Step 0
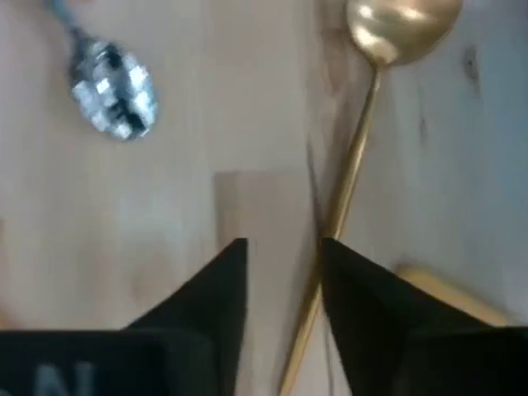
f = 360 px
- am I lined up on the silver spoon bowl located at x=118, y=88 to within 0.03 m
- no
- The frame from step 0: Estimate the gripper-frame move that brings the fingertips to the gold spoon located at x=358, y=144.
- right by 0.035 m, up by 0.019 m, forward by 0.064 m
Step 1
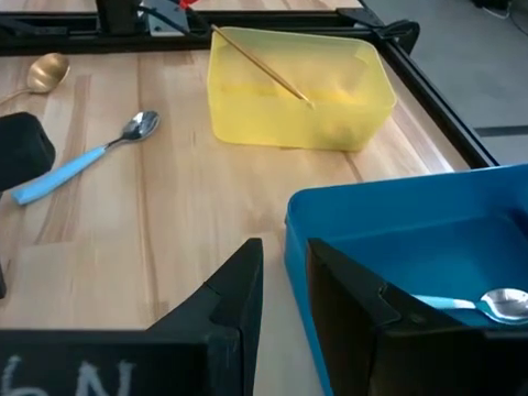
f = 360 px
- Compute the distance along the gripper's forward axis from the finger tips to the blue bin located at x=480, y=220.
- 0.221 m
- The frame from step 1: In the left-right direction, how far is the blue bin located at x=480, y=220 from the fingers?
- right by 0.206 m
